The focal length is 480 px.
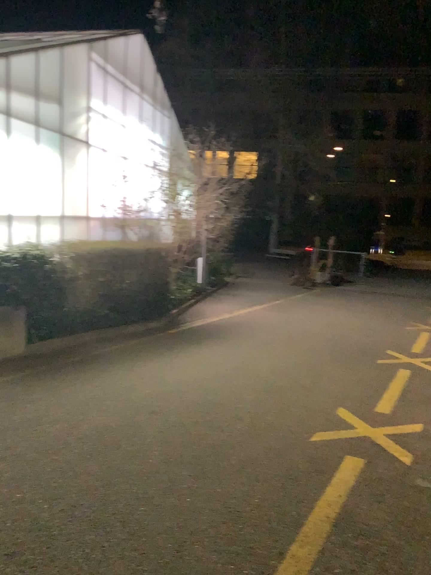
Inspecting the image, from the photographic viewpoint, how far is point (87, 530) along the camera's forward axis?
8.95ft

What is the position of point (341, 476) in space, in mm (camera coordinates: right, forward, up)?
(914, 3441, -1407)

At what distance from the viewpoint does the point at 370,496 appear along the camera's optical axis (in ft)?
10.5

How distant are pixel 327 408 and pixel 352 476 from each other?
123 centimetres

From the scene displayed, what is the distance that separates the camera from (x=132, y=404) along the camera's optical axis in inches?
185

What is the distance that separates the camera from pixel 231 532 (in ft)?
9.09

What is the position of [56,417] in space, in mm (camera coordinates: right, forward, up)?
(-1424, 4281, -1227)

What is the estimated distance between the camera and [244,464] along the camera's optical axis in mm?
3570

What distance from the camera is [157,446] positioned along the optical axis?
3828 millimetres

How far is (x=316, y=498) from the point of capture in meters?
3.14

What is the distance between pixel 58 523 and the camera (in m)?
2.78

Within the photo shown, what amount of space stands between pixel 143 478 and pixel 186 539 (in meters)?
0.72

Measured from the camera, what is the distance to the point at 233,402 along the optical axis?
4.84 m

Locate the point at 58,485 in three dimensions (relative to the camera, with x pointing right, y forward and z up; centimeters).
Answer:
(-104, 318, -136)
